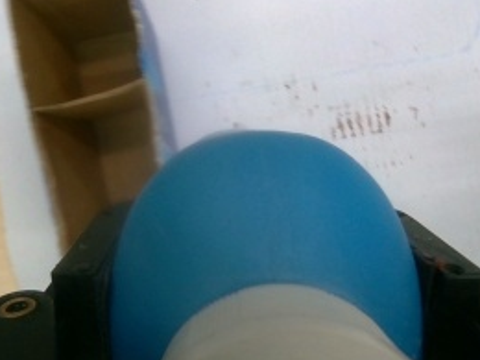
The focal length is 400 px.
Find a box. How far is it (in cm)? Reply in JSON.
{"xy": [74, 23], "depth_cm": 40.7}
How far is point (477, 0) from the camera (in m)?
0.461
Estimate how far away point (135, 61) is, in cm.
47.0
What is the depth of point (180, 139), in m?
0.483
